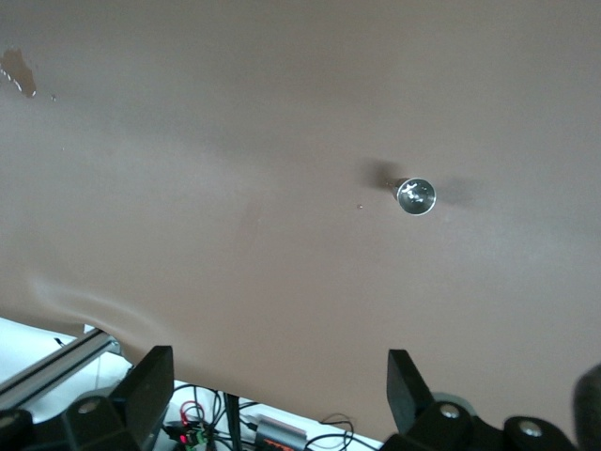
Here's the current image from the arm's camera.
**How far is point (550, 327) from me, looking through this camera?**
58.5 centimetres

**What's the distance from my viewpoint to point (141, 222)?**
66.7 centimetres

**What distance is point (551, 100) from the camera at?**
52.7 centimetres

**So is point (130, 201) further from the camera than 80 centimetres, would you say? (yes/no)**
No

